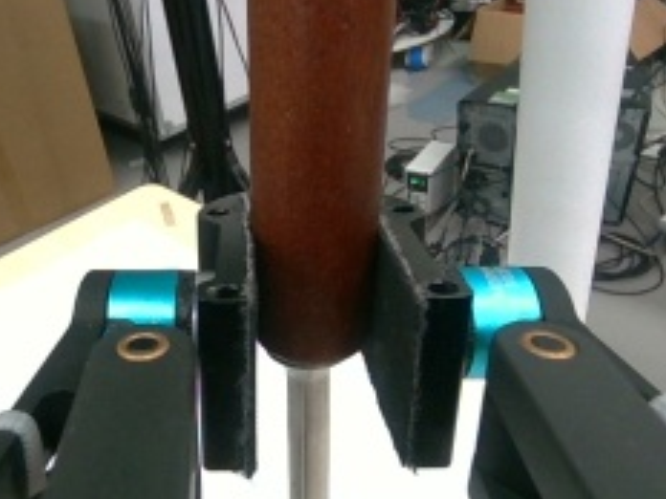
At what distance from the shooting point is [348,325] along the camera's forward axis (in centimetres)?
9.7

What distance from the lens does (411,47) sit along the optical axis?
2.986 metres

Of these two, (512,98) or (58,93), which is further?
(58,93)

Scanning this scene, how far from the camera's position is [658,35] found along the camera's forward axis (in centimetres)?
244.1

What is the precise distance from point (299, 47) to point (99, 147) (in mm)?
2187

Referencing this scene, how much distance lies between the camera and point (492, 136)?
5.603 feet

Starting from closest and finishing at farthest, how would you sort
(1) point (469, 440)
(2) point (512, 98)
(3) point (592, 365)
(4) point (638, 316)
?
1. (3) point (592, 365)
2. (1) point (469, 440)
3. (4) point (638, 316)
4. (2) point (512, 98)

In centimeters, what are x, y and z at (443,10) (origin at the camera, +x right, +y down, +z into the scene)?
(54.7, -121.1, 320.5)

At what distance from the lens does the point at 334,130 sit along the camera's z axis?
0.082m

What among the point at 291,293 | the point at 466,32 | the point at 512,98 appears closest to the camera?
the point at 291,293

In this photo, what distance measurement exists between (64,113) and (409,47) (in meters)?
1.678

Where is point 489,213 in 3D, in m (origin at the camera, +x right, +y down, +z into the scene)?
(0.424, -0.102, 1.808)

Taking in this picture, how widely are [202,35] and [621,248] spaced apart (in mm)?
1185

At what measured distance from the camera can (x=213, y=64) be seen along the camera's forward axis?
1.507 metres

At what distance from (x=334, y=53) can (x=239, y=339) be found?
0.037 metres

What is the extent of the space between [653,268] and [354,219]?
1.733 meters

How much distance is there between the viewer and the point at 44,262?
2.216 feet

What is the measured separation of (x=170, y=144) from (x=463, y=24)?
1.745 meters

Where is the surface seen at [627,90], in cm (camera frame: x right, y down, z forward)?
(73.5, -40.6, 168.2)

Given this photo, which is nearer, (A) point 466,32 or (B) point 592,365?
(B) point 592,365

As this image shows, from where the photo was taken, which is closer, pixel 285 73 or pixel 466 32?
pixel 285 73

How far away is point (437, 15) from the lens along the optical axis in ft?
10.411

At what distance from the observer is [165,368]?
0.203 ft
